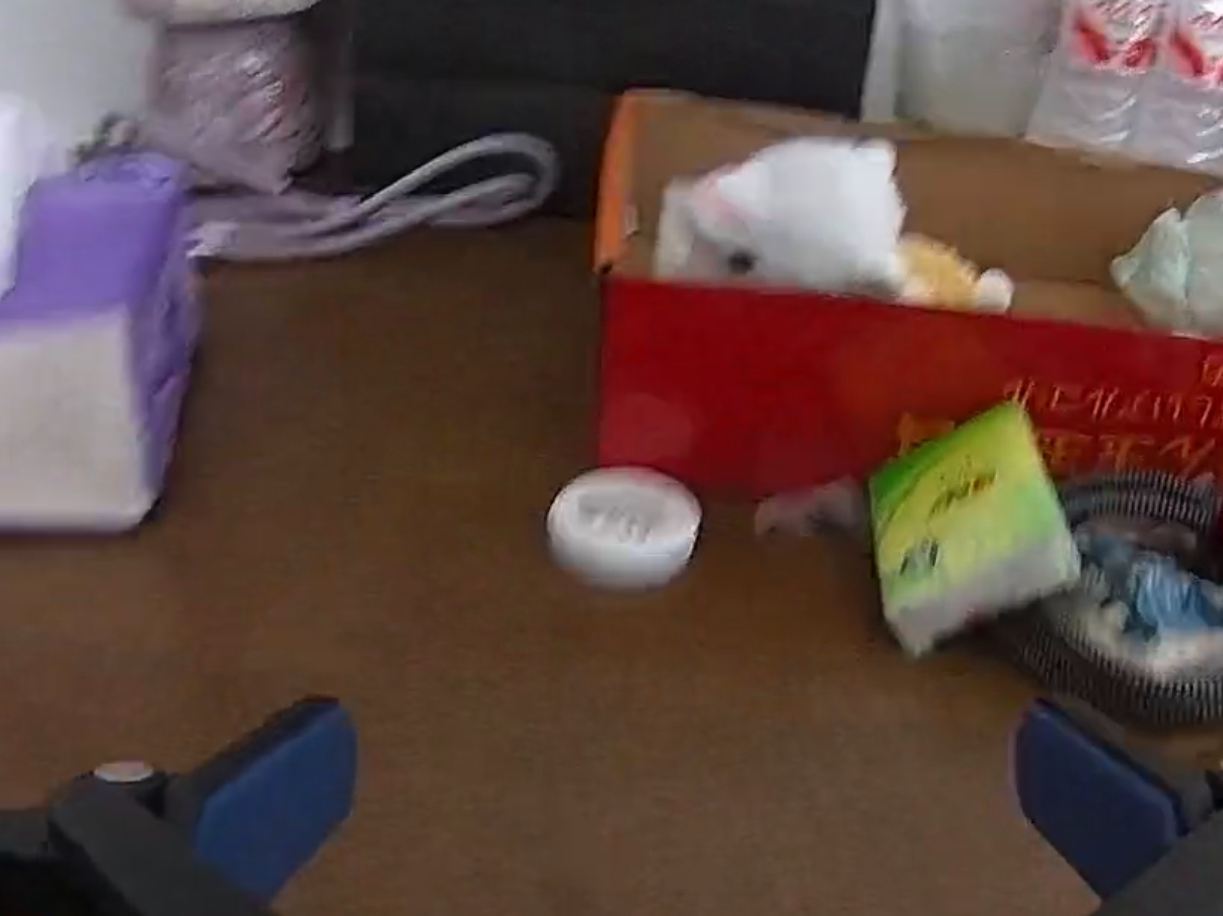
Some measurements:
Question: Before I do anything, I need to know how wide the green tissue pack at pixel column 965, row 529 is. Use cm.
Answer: 5.1 centimeters

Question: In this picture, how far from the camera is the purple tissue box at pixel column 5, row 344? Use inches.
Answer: 9.7 inches

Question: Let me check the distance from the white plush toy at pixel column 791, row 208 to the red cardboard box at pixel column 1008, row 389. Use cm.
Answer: 8.2 centimeters

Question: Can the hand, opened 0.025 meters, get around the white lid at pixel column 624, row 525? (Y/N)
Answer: N

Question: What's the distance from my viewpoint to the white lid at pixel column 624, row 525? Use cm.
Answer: 30.0 centimeters

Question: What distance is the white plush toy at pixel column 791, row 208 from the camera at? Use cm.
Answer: 29.1 centimeters

